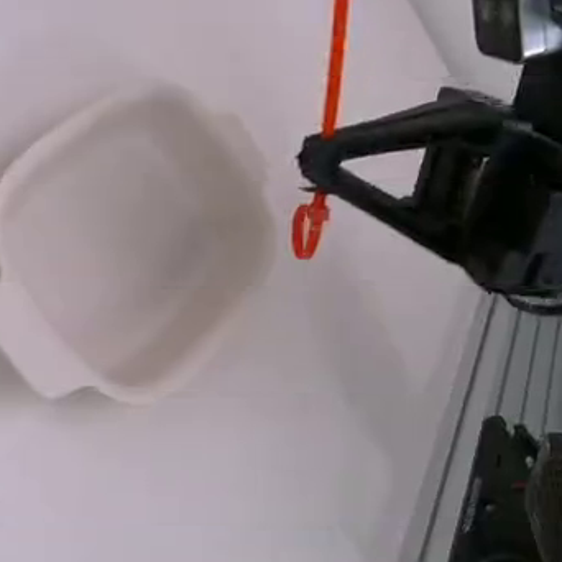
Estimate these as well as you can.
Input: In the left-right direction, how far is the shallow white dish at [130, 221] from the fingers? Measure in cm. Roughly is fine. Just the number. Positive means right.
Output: -5
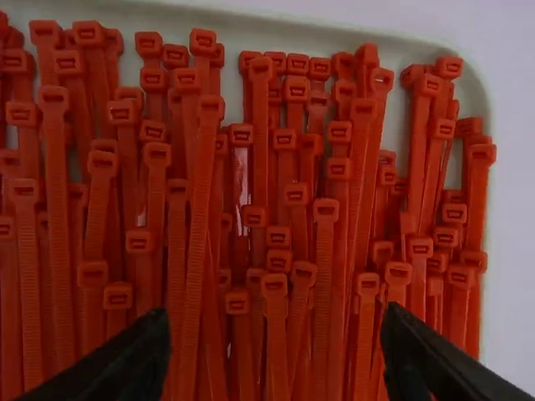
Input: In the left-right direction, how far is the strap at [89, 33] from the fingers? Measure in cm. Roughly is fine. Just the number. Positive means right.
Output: -6
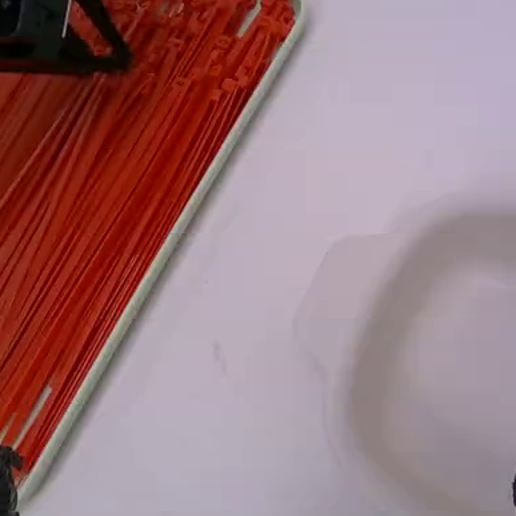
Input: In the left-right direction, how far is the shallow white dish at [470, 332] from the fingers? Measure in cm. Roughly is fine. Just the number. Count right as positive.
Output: +9
